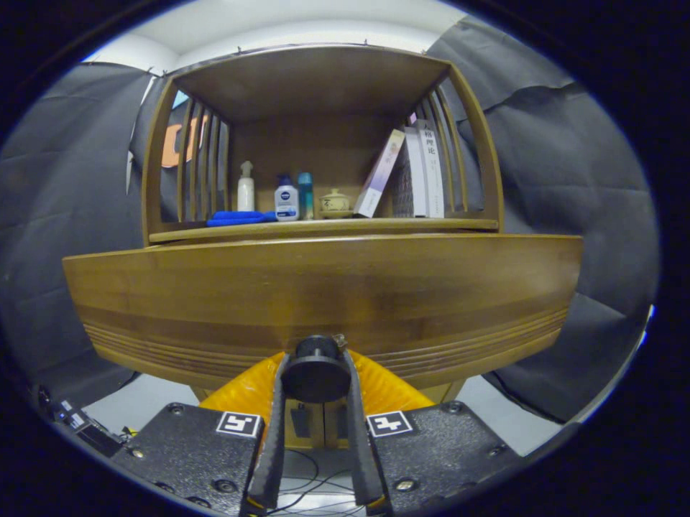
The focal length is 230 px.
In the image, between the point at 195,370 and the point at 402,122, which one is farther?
the point at 402,122

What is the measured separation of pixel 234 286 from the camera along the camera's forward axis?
14.0 centimetres

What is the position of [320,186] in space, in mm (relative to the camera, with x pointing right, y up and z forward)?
(-62, 225, 598)

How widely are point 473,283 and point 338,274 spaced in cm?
10.4

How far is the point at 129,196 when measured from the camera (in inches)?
29.00

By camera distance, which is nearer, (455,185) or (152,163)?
(152,163)

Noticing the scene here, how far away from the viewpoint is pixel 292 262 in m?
0.14

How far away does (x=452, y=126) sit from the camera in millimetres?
346

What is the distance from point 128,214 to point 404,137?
1.25 m

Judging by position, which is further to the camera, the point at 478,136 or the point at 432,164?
the point at 432,164

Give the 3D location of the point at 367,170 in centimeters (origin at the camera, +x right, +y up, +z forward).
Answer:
(6.7, 27.8, 59.5)

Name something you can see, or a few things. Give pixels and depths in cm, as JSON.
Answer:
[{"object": "blue cloth", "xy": [238, 217], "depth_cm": 46.1}, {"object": "teal bottle", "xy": [305, 196], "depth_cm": 57.2}, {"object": "white spray bottle", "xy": [246, 188], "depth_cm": 53.9}, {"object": "small lidded cup", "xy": [335, 204], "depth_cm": 53.2}]

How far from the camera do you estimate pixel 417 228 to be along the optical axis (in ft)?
0.97

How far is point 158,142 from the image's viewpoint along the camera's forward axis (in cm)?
24.3

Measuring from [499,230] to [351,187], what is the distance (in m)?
0.42

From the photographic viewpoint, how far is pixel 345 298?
15.0cm

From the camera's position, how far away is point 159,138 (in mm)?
243

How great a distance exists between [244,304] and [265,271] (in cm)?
3.1
